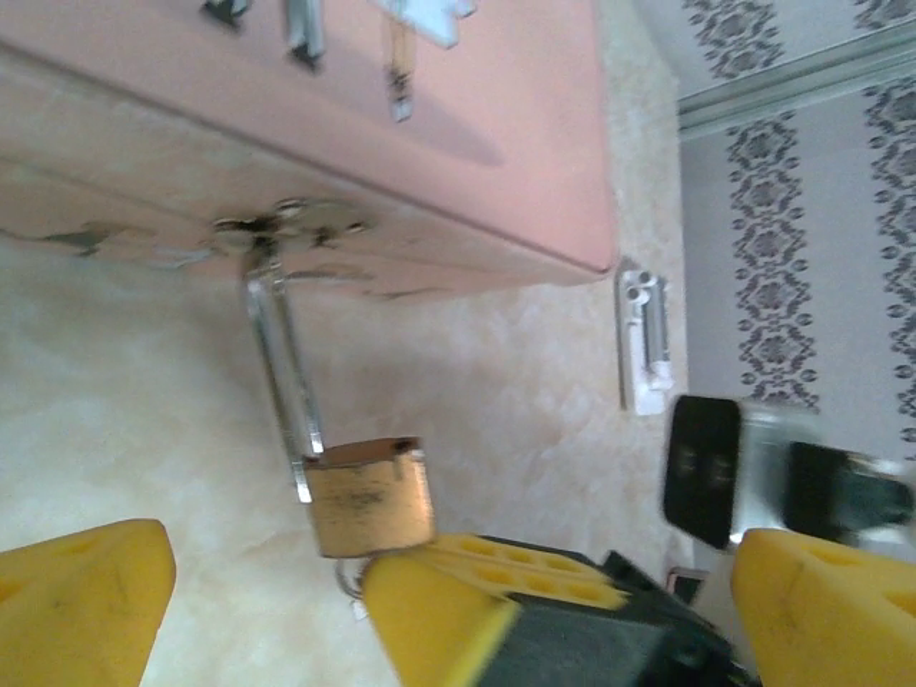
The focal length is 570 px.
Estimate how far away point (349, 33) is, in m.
0.101
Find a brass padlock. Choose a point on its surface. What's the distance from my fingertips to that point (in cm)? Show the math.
Where the fingertips would meet: at (453, 553), depth ≈ 9.4 cm
Brass padlock: at (367, 485), depth ≈ 13.6 cm
Forward = object depth - fingertip depth = 13.6 - 9.4 = 4.2 cm
Right of the fingertips ≈ -2.0 cm
Down from the fingertips ≈ -0.1 cm
Total distance = √(forward² + right² + down²) = √(4.2² + (-2.0)² + (-0.1)²) = 4.7 cm
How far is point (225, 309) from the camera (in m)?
0.171
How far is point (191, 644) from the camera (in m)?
0.154
